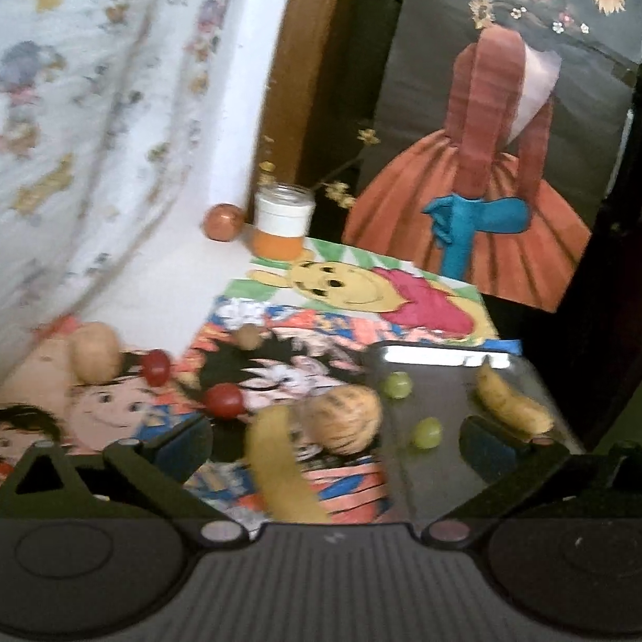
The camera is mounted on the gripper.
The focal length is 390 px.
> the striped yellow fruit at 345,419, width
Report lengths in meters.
Roughly 0.057 m.
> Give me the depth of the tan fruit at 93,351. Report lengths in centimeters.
Roughly 27.4 cm.
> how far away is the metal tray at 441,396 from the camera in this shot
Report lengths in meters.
Roughly 0.383 m.
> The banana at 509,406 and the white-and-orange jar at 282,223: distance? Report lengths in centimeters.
Roughly 39.6 cm.
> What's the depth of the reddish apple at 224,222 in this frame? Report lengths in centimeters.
Roughly 58.9 cm.
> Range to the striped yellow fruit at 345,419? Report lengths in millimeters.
Roughly 273 mm.
